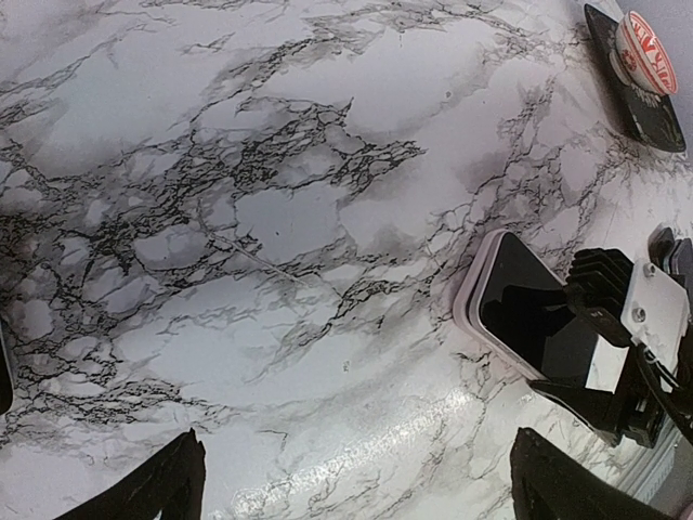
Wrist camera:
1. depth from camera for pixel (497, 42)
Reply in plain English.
0.269 meters.
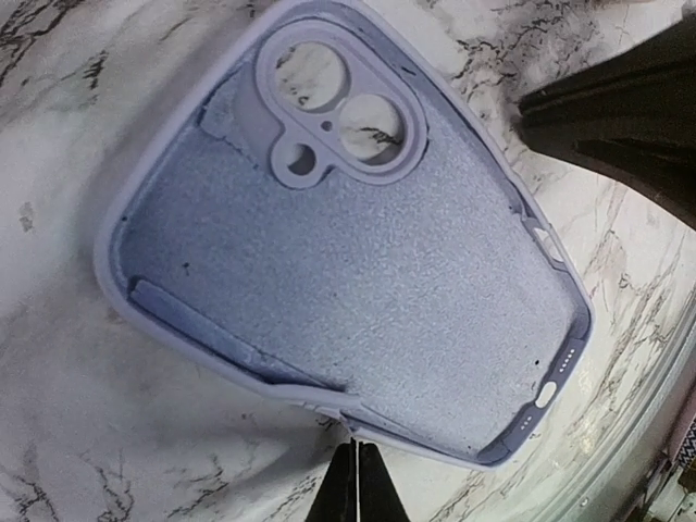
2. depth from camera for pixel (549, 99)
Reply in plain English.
0.084 meters.
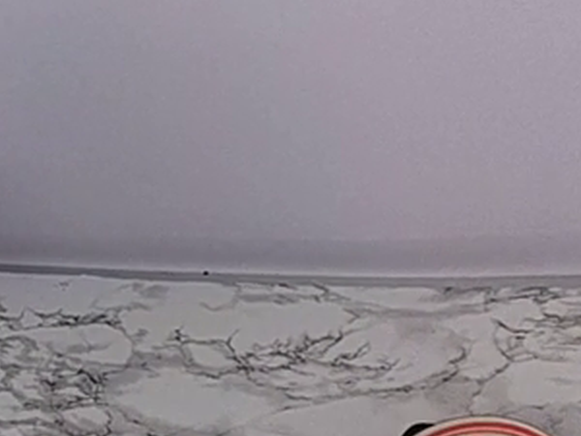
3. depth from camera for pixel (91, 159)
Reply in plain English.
0.637 meters.
